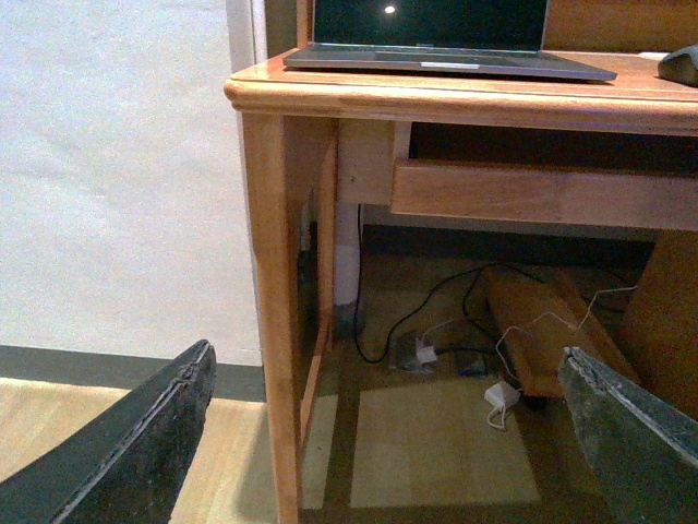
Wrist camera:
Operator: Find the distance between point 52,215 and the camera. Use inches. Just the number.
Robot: 29.8
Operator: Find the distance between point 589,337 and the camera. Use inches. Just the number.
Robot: 41.4
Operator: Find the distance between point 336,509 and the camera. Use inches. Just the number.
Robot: 30.7
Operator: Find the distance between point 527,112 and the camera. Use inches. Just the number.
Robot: 13.0
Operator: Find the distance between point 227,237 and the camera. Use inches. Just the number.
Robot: 29.6
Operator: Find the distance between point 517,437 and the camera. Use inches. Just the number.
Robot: 35.9
